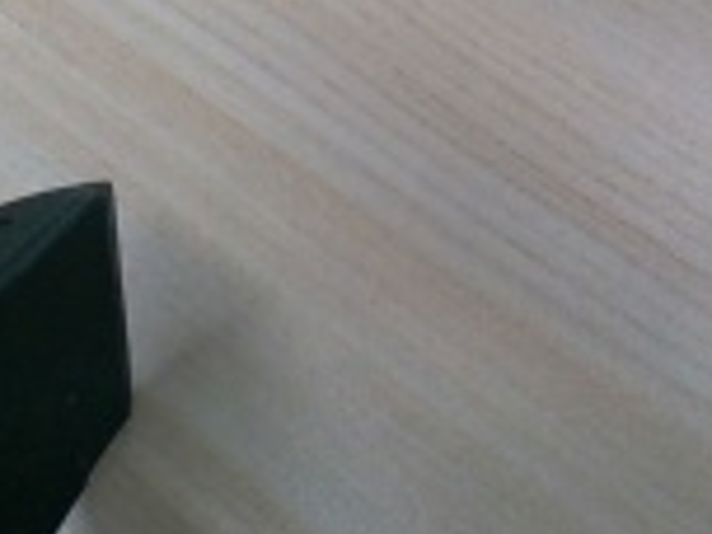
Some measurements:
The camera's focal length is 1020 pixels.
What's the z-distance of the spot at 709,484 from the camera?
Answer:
9.5 centimeters
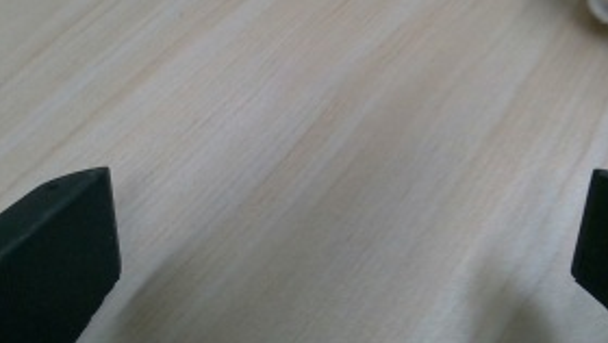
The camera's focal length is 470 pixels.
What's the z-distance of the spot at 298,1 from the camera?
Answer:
14.7 centimeters
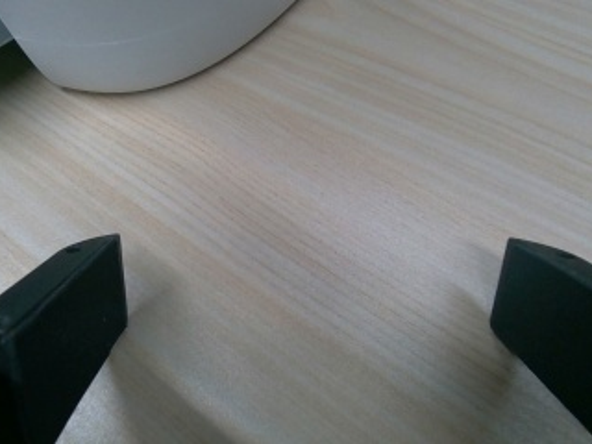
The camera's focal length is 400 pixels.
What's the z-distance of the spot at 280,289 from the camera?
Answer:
10.3 centimeters
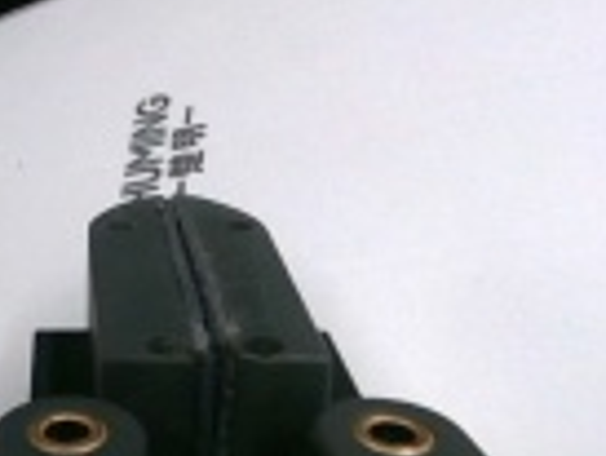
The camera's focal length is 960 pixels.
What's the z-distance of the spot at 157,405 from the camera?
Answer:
8.0 centimeters
